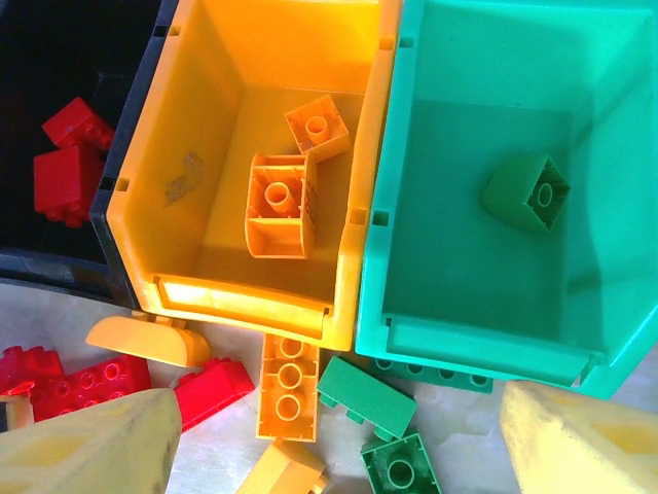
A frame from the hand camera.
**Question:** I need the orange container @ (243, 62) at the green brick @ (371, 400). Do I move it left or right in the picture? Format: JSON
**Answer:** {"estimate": "right"}

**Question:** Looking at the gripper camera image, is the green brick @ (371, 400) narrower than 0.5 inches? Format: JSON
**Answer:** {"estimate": false}

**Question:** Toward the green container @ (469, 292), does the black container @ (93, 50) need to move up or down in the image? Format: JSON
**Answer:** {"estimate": "down"}

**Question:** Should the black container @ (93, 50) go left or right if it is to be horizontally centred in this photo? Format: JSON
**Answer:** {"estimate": "right"}

